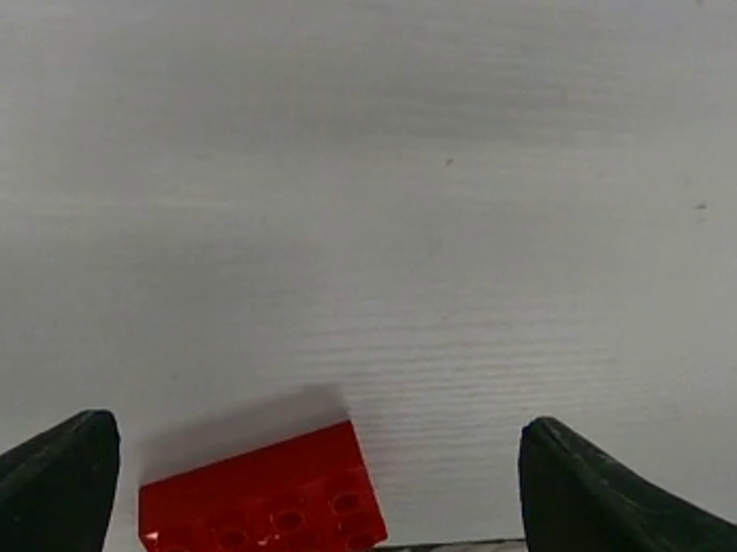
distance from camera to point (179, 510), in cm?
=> 21.5
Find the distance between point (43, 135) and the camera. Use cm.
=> 17.5
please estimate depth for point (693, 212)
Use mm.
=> 221
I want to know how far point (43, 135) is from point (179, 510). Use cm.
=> 10.2
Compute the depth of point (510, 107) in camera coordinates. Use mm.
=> 195
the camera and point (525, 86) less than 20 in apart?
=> Yes
